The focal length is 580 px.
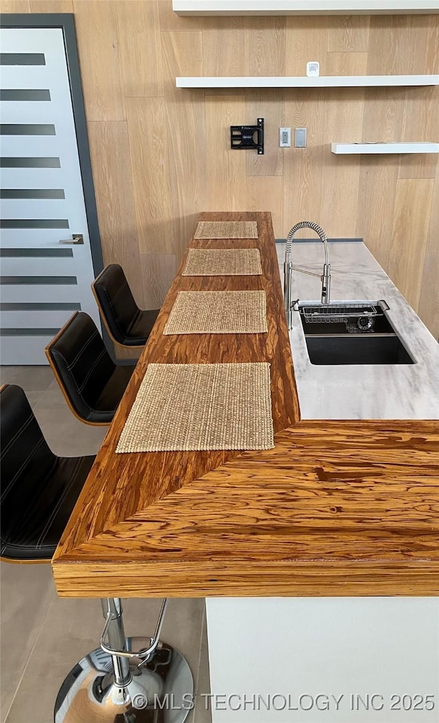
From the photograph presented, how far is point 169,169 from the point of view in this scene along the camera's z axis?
3.34m

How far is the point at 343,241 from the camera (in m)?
3.45

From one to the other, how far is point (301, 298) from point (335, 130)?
1320mm

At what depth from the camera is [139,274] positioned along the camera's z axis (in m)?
3.61

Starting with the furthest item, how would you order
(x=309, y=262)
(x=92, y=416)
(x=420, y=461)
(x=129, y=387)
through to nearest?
(x=309, y=262), (x=92, y=416), (x=129, y=387), (x=420, y=461)

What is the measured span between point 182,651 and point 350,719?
0.72 meters

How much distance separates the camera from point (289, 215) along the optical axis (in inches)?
134

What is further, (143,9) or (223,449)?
(143,9)

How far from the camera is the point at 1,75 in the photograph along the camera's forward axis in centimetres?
319

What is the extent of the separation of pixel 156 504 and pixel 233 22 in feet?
9.19

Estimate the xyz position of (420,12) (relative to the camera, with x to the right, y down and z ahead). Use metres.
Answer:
(1.00, -1.73, 2.89)

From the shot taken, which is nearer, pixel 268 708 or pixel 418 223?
pixel 268 708

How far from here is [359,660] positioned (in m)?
1.18

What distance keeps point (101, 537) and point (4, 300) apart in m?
3.01

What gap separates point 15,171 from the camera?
133 inches

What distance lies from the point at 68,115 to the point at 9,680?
2.77m

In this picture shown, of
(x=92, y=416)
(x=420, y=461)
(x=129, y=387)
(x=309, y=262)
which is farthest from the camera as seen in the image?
(x=309, y=262)

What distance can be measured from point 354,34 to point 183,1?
35.7 inches

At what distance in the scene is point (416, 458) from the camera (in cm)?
122

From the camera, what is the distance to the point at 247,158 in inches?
130

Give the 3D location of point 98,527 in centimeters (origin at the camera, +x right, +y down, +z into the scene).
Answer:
(-22, 30, 105)

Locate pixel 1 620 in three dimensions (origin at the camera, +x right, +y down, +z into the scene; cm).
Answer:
(-76, 90, 201)

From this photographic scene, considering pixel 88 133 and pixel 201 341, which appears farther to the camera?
pixel 88 133
